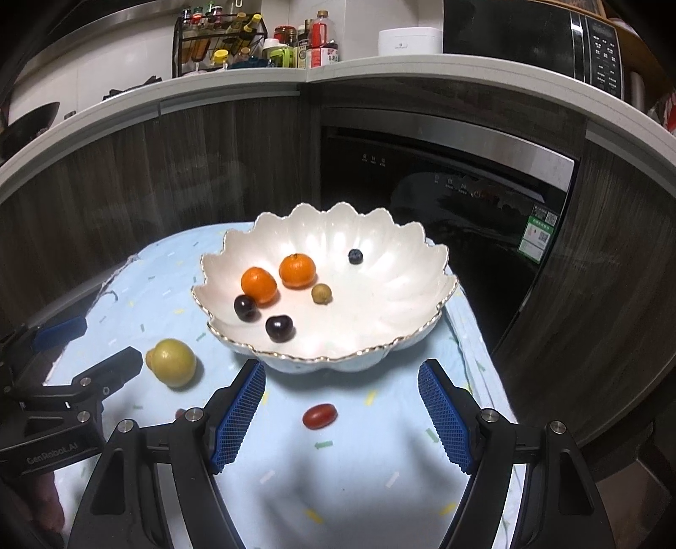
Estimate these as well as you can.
Judging by eye, the spot at pixel [554, 263] is 29.1 cm from the camera.
Judging by eye, the spot at pixel [391, 84] is 37.4 cm from the camera.
Judging by eye, the spot at pixel [193, 215] is 54.5 cm from the camera.
Judging by eye, the spot at pixel [384, 514] is 13.5 cm from the camera.
Judging by eye, the spot at pixel [381, 76] is 37.0 cm from the camera.
Judging by eye, the spot at pixel [486, 275] is 41.1 cm from the camera.
